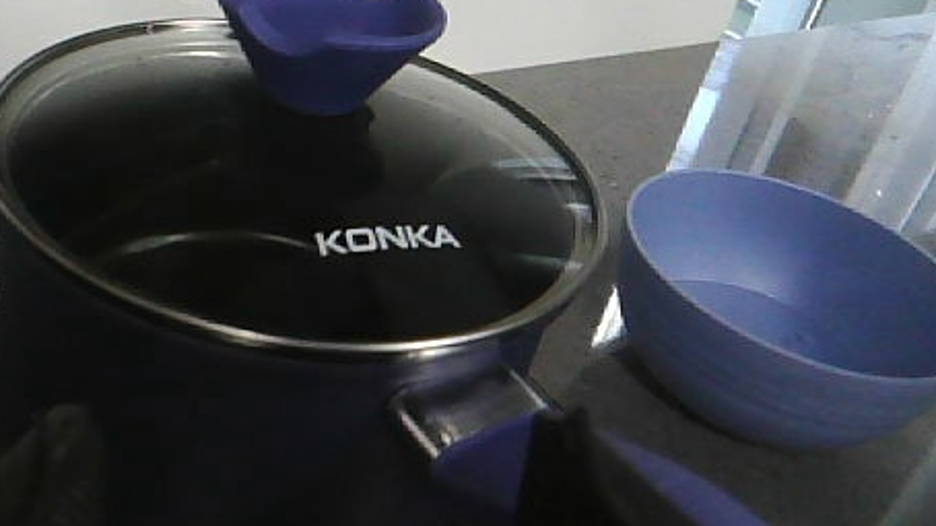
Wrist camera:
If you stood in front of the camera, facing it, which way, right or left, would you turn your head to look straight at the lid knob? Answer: right
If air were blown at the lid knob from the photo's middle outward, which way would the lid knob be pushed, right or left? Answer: left
